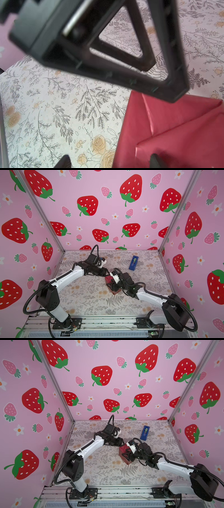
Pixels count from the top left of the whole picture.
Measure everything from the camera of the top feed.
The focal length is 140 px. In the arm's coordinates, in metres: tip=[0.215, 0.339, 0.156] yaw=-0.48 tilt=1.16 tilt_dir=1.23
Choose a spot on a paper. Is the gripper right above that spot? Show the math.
Paper: pixel (191, 145)
Where the gripper would land: (111, 164)
Offset right in the image: about 0.057 m
Offset up in the image: about 0.008 m
Image right, in the arm's axes = (cos(yaw), sin(yaw)) = (cos(-0.48), sin(-0.48)) = (0.887, -0.462)
Image up, in the arm's axes = (-sin(yaw), cos(yaw)) = (0.462, 0.887)
Move = offset right * image right + offset up * image up = 0.057 * (0.887, -0.462) + 0.008 * (0.462, 0.887) = (0.054, -0.019) m
Goal = tip + move = (0.215, 0.339) + (0.054, -0.019) = (0.269, 0.320) m
Distance to move = sqrt(0.054^2 + (-0.019)^2) = 0.057 m
Lined up (within 0.02 m)? 0.057 >= 0.02, so no
